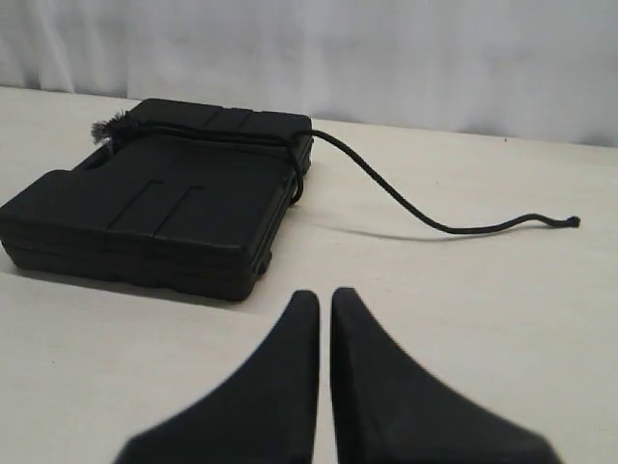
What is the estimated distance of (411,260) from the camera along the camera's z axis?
1.439 feet

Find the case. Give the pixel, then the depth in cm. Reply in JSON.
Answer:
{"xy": [163, 209], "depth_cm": 38.5}

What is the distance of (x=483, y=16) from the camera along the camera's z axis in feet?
2.018

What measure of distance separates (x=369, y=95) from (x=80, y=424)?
55.4cm

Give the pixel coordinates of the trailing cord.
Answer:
(435, 223)

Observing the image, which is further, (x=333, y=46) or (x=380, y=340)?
(x=333, y=46)

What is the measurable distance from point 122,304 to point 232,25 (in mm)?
458

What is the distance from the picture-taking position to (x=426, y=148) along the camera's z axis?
64.9 cm

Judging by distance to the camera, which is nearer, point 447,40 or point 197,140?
point 197,140

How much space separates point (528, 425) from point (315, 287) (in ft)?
0.590

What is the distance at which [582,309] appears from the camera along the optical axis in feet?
1.288

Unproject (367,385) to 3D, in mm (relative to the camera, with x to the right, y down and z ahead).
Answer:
(9, 27, 75)

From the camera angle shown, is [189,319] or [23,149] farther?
[23,149]

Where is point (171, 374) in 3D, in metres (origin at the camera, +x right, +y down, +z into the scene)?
(-0.092, 0.109, 0.322)

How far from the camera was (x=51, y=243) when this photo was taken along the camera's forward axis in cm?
37.3

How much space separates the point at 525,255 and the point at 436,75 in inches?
12.34

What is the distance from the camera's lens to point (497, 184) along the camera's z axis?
22.42 inches

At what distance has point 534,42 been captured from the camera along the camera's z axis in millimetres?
620

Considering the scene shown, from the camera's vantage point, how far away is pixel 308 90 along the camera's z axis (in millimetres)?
710
